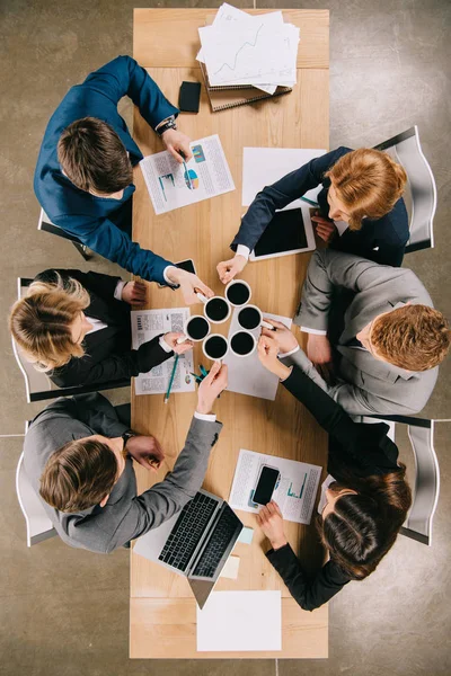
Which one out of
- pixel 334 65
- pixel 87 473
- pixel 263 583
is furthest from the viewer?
pixel 334 65

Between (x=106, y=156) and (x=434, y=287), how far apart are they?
2.01m

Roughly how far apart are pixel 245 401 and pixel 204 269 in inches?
20.8

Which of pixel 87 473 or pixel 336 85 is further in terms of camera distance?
pixel 336 85

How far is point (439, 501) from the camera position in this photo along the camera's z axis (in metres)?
2.50

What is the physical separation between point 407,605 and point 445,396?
1179mm

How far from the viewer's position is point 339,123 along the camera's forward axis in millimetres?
2602

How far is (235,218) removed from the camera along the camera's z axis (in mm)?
1711

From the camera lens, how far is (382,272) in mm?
1560

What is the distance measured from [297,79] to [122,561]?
2480 mm

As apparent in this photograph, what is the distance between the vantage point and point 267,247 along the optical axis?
1.71 meters

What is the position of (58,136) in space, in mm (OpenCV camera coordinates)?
(-565, -679, 1487)

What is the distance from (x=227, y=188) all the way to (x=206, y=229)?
7.0 inches

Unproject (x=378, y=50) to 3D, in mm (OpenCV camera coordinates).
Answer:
(908, -1712, 2619)

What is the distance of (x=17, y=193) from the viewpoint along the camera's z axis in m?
2.54

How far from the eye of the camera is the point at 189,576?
1.56 meters

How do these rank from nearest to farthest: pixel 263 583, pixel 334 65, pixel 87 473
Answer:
pixel 87 473
pixel 263 583
pixel 334 65

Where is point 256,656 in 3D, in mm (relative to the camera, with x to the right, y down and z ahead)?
(112, 1146, 1586)

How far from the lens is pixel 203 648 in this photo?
1.59m

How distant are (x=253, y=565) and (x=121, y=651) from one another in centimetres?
132

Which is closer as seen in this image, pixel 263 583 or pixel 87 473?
pixel 87 473

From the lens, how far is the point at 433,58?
2619mm

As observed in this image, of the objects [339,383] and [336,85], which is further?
[336,85]
